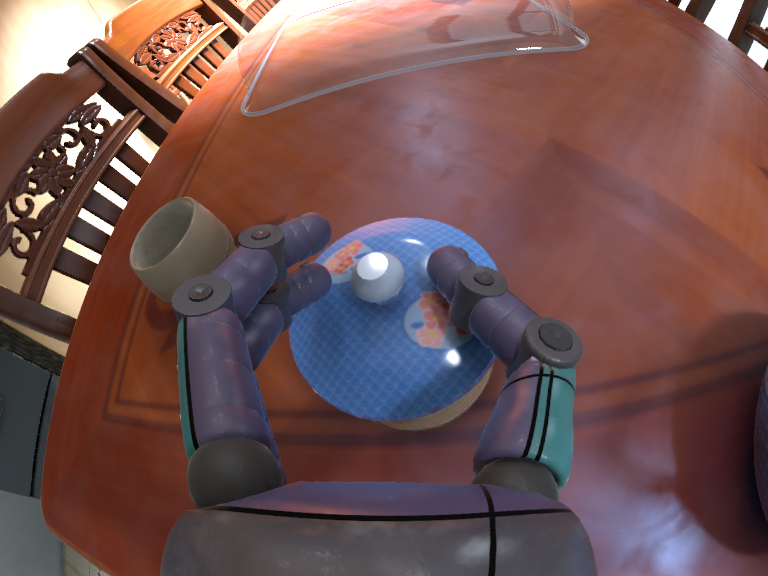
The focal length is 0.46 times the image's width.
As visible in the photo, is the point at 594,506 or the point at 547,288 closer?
the point at 594,506

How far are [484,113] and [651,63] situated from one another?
0.22m

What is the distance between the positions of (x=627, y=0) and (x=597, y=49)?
293 mm

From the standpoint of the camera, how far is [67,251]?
31.7 cm

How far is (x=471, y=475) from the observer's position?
128mm

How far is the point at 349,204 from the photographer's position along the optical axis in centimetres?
22.1

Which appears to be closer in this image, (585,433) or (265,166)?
(585,433)

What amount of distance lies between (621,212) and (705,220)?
62 mm

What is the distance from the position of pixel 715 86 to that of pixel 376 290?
418 mm

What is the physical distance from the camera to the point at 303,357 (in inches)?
4.05

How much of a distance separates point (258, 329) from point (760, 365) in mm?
224

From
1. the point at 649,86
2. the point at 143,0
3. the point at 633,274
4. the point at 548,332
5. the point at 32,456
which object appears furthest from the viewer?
the point at 32,456

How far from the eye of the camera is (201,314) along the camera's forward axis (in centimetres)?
5.4

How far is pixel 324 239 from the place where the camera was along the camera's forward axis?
0.09 meters

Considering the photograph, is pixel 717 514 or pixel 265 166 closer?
pixel 717 514

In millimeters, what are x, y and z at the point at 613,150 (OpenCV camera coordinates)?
(155, -93, 194)

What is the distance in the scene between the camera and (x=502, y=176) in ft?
0.67

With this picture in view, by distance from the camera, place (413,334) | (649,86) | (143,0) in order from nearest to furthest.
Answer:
1. (413,334)
2. (649,86)
3. (143,0)

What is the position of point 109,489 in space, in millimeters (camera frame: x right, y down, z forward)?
(-179, 131, 157)

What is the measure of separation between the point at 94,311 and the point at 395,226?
0.30 m

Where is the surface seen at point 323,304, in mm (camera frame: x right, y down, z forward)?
(-18, 5, 105)

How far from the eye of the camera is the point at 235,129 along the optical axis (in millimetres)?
327

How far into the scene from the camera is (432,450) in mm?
137
